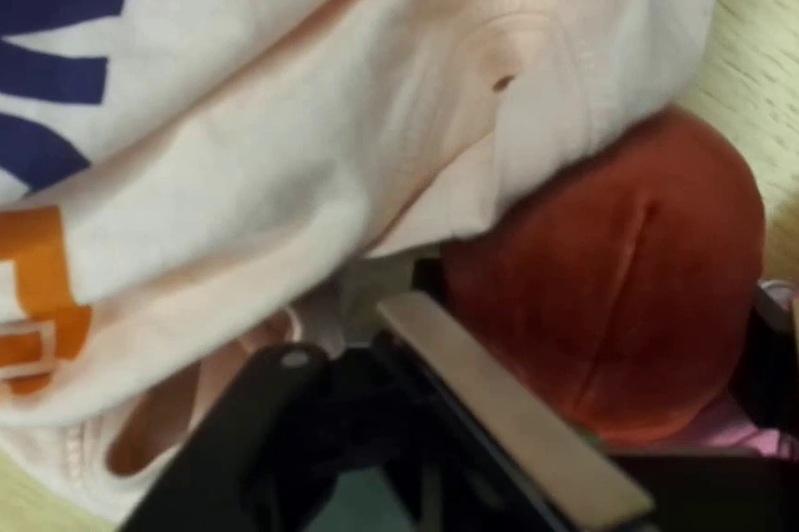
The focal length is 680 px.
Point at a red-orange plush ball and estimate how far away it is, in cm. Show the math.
Position in the image: (599, 291)
Opposite edges: (560, 175), (704, 406)
Apparent size = sqrt((704 - 560)**2 + (406 - 175)**2) = 272 px
Physical size ~ 5.3 cm
Distance from the camera = focal length * physical size / apparent size = 680 * 5.3 / 272 = 13.2 cm
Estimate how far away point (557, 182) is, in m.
0.136
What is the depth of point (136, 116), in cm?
12.1
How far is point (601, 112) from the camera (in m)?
0.132
